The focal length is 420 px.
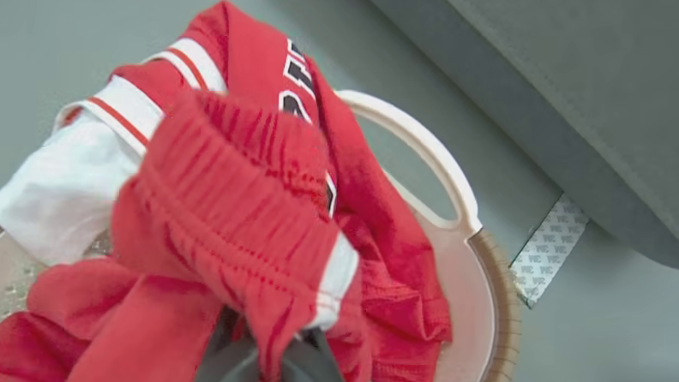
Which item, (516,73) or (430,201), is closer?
(516,73)

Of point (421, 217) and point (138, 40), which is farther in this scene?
point (138, 40)

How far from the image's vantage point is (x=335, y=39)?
46.9 cm

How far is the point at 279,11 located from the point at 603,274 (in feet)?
1.418

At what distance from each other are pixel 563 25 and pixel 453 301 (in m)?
0.210

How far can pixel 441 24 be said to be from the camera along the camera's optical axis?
15.74 inches

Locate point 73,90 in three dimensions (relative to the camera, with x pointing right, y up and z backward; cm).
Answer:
(-23.3, 9.2, -34.6)

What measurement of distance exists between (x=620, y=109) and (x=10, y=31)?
50.0 centimetres

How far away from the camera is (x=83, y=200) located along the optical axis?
185mm

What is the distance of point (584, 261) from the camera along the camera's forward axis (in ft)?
1.537

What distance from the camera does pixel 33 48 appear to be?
1.140ft

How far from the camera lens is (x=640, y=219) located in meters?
0.392

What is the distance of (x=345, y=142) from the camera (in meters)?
0.230

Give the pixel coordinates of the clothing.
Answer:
[222, 210]

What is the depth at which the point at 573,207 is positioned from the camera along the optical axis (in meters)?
0.486

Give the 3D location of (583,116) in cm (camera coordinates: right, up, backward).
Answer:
(18.2, 5.4, -36.2)

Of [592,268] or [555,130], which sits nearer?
[555,130]

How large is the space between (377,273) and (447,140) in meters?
0.255
